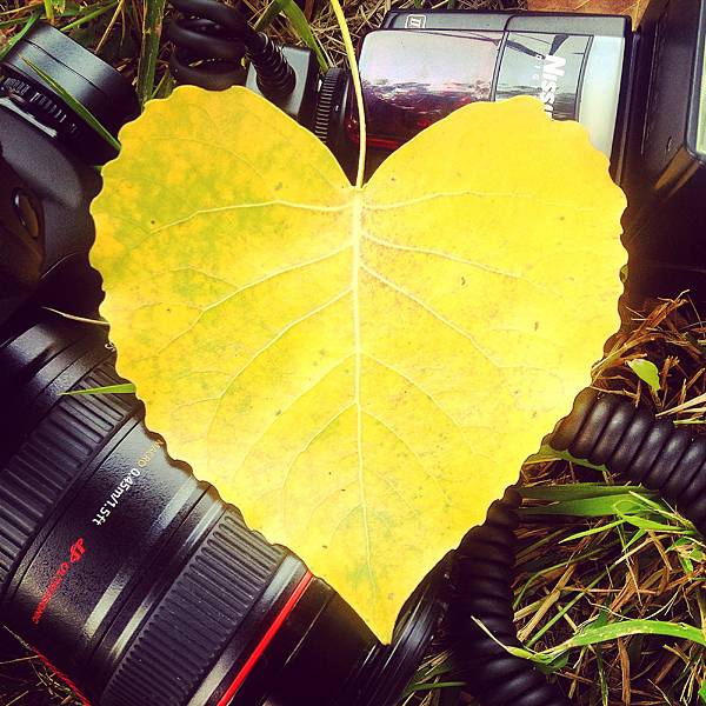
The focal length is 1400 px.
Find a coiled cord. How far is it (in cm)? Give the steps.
Location: (494, 615)
Edge pixels: (490, 507), (504, 705)
Size in the image = √((504 - 490)² + (705 - 507)²) = 198 px
True size ≈ 5.4 cm
Distance from the camera = focal length · true size / size in the image = 1400 · 5.4 / 198 = 38.2 cm
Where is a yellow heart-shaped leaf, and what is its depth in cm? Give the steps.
Location: (355, 318)
Edge pixels: (97, 266), (595, 355)
Size in the image = √((595 - 97)² + (355 - 266)²) = 506 px
True size ≈ 10.3 cm
Distance from the camera = focal length · true size / size in the image = 1400 · 10.3 / 506 = 28.5 cm
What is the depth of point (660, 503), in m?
0.39
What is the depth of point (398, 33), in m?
0.36
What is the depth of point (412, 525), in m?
0.28
